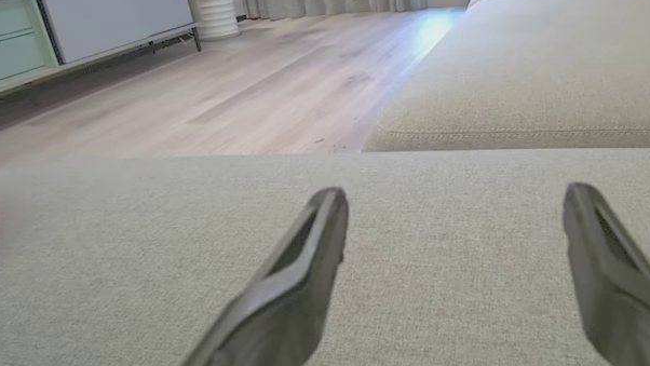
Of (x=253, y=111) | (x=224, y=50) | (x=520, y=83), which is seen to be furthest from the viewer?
(x=224, y=50)

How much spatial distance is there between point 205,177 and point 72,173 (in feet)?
0.551

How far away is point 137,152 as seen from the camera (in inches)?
71.65

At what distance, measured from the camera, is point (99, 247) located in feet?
1.368

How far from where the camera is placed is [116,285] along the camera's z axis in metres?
0.366

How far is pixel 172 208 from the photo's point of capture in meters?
0.453

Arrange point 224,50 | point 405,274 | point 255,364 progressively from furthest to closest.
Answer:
point 224,50 > point 405,274 > point 255,364

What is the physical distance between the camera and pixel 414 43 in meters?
2.738

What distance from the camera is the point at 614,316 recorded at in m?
0.072

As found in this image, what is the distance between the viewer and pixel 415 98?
71.8 cm

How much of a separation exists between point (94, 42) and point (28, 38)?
29.4cm

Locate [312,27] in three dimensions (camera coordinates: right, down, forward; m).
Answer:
(-0.077, -1.020, 3.547)

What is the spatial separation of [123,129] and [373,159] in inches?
69.16

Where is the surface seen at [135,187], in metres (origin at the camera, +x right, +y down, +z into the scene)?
(-0.164, 0.003, 0.521)

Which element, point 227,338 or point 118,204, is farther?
point 118,204

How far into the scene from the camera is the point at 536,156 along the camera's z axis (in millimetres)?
446

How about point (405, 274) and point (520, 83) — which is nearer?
point (405, 274)

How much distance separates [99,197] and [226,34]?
3.201 meters

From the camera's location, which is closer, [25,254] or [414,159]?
[25,254]

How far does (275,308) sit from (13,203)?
0.537m

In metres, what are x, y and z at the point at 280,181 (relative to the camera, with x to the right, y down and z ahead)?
(-0.036, -0.001, 0.475)

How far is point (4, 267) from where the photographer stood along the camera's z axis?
1.387 ft

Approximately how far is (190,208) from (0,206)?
8.04 inches
